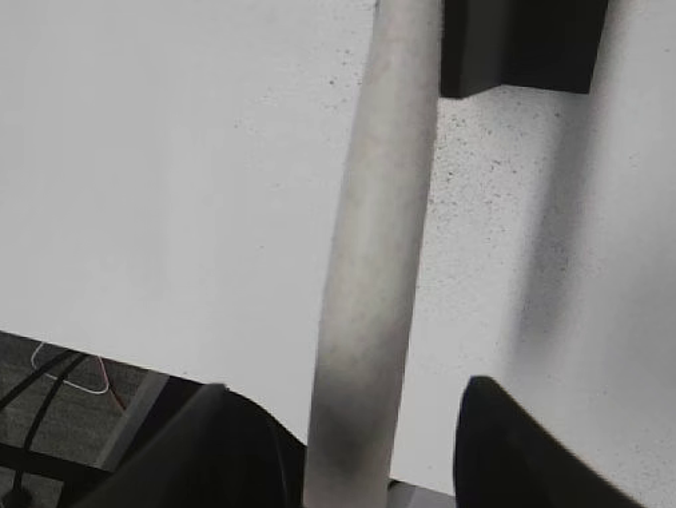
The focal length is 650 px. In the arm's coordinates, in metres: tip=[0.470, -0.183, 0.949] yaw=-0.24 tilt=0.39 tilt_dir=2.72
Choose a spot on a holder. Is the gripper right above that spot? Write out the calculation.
Holder: pixel (519, 46)
Going straight down, the gripper lands at: (366, 407)
Offset right in the image ≈ 0.005 m
Offset up in the image ≈ 0.068 m
Image right, in the arm's axes = (cos(yaw), sin(yaw)) = (cos(-0.24), sin(-0.24)) = (0.971, -0.238)
Image up, in the arm's axes = (-sin(yaw), cos(yaw)) = (0.238, 0.971)
Move = offset right * image right + offset up * image up = 0.005 * (0.971, -0.238) + 0.068 * (0.238, 0.971) = (0.021, 0.065) m
Target = tip + move = (0.470, -0.183) + (0.021, 0.065) = (0.491, -0.118) m
Distance to move = sqrt(0.021^2 + 0.065^2) = 0.068 m
Lined up (within 0.02 m)? 0.068 >= 0.02, so no
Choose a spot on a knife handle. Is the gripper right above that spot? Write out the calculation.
Knife handle: pixel (378, 241)
Going straight down, the gripper lands at: (366, 407)
Offset right in the image ≈ 0.001 m
Offset up in the image ≈ 0.033 m
Image right, in the arm's axes = (cos(yaw), sin(yaw)) = (cos(-0.24), sin(-0.24)) = (0.971, -0.238)
Image up, in the arm's axes = (-sin(yaw), cos(yaw)) = (0.238, 0.971)
Move = offset right * image right + offset up * image up = 0.001 * (0.971, -0.238) + 0.033 * (0.238, 0.971) = (0.009, 0.032) m
Target = tip + move = (0.470, -0.183) + (0.009, 0.032) = (0.479, -0.151) m
Distance to move = sqrt(0.009^2 + 0.032^2) = 0.033 m
Lined up (within 0.02 m)? 0.033 >= 0.02, so no
